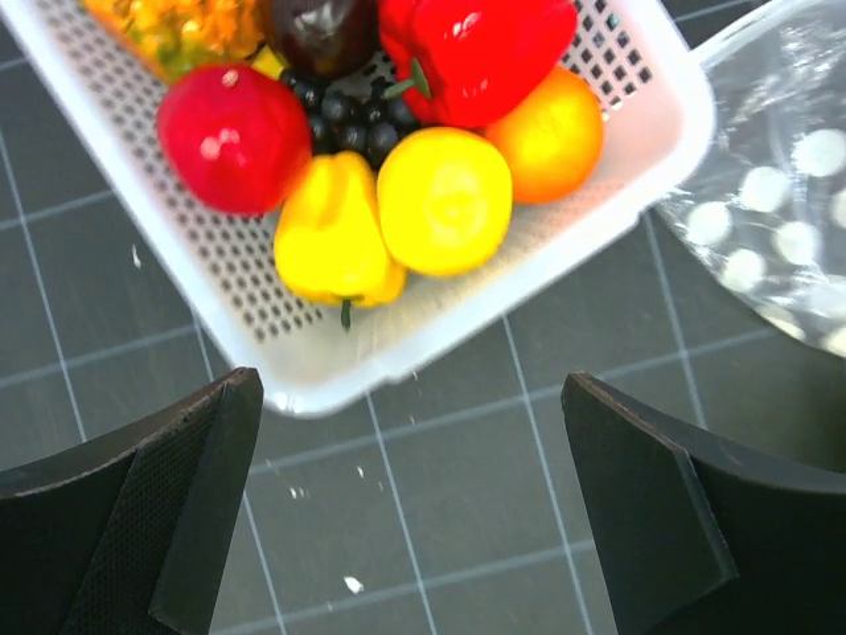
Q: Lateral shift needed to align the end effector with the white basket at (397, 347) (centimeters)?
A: Left by 0.9 cm.
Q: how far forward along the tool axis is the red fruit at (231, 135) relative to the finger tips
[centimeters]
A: ~14.0 cm.
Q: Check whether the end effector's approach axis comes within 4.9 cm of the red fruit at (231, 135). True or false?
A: False.
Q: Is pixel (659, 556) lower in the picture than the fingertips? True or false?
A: True.
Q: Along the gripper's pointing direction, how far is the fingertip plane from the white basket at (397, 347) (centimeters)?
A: ~6.9 cm.
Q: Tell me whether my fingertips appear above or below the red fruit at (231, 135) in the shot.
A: Below.
